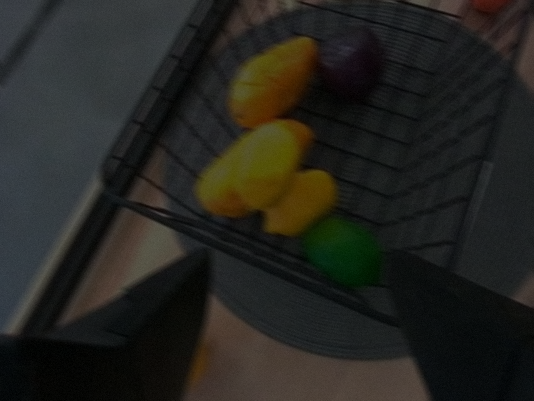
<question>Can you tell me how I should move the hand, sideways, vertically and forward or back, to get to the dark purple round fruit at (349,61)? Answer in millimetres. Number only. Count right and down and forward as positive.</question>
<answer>+57, -65, +249</answer>
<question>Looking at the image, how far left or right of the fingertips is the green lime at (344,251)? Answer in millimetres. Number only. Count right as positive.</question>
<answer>+44</answer>
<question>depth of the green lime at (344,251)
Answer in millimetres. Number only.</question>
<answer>280</answer>
